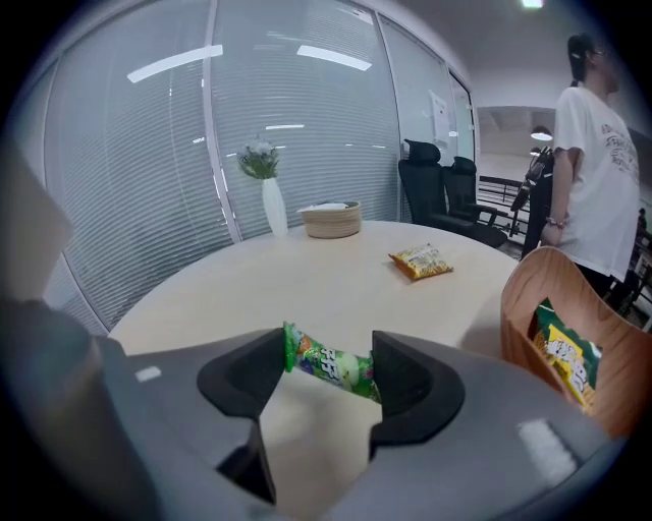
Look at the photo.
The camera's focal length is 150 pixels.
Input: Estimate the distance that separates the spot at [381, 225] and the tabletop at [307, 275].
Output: approx. 14.5 in
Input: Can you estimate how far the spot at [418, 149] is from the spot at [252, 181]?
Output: approx. 41.3 in
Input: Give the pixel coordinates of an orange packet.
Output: [421, 263]
